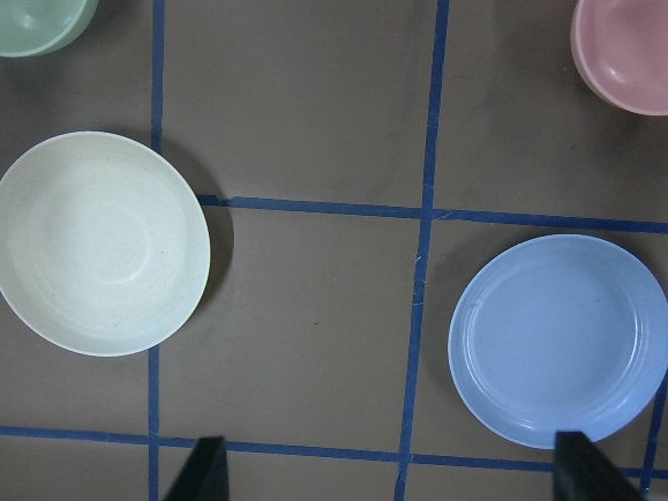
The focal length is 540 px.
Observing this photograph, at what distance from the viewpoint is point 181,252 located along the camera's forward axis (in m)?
0.49

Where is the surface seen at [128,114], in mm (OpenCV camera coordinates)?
(-184, -121, 485)

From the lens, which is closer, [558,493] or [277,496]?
[558,493]

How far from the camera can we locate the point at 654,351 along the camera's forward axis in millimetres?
483

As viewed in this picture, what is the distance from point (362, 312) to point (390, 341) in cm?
3.9

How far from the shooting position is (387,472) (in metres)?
0.53

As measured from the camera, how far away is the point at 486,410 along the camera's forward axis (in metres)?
0.50

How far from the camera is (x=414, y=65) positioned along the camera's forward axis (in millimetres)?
468

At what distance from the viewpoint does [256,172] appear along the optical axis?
0.49m

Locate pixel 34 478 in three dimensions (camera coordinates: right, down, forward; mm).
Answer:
(-304, 231, 547)

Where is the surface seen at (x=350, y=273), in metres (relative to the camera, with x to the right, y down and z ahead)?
(0.015, 0.021, 0.499)

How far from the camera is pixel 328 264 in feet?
1.64

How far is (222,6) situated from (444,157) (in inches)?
9.23

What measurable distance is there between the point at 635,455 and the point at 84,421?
54.2cm

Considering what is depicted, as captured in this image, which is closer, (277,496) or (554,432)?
(554,432)

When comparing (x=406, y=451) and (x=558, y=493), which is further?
(x=406, y=451)

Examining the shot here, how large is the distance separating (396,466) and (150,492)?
249 mm

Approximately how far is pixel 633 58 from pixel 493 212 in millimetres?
173

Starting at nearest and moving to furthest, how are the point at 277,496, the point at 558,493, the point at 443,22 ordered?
the point at 558,493 < the point at 443,22 < the point at 277,496

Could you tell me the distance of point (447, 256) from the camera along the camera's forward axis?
0.49m

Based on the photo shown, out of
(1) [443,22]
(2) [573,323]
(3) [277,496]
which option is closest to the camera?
(1) [443,22]

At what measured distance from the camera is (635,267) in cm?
46.8

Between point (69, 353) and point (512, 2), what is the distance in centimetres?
51.8
